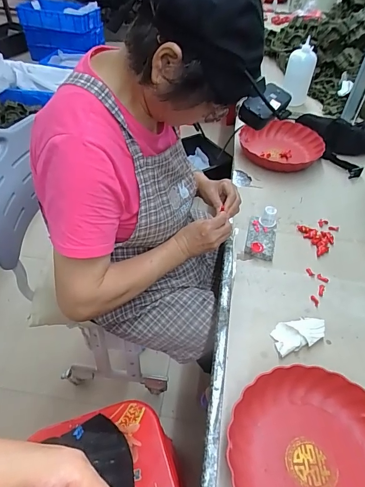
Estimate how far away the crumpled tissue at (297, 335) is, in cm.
61.3
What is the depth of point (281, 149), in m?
1.020
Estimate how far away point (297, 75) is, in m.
1.212
